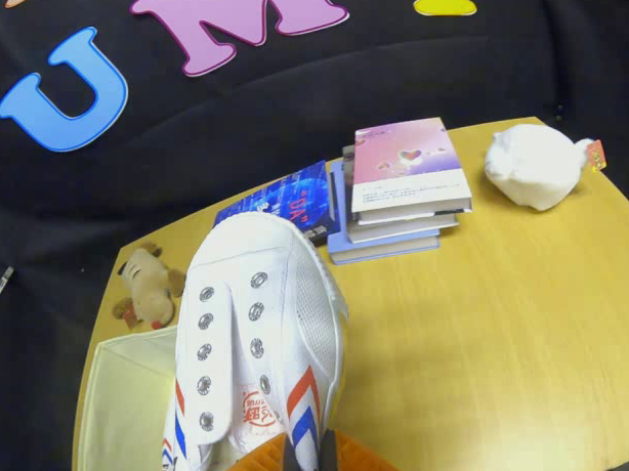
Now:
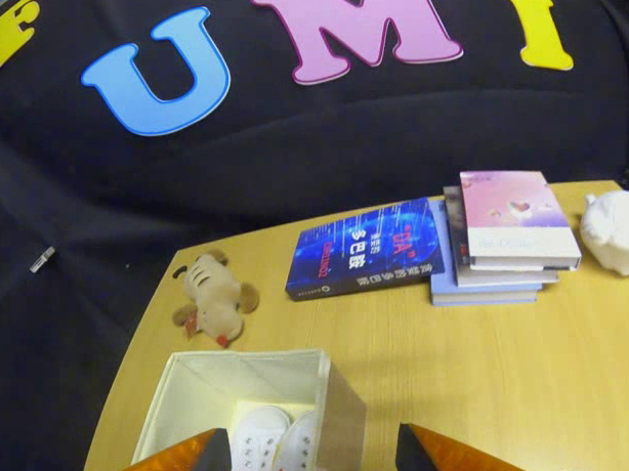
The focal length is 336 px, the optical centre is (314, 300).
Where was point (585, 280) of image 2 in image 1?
[493, 219]
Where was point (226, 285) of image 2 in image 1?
[155, 274]
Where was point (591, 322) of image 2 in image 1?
[503, 262]
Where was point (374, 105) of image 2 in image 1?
[267, 82]
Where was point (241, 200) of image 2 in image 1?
[163, 191]
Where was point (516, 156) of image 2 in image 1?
[423, 106]
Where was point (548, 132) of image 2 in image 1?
[455, 78]
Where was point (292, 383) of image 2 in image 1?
hidden
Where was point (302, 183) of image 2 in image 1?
[214, 167]
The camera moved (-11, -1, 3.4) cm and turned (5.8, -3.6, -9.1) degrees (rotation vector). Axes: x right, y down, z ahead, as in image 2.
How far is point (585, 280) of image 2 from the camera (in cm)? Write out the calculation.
Match in image 1: (493, 219)
Lens distortion: too large to triangulate
Depth by eye ≈ 41.1 cm
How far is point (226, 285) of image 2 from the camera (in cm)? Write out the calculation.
Match in image 1: (155, 274)
Lens distortion: too large to triangulate
Depth by eye ≈ 61.5 cm
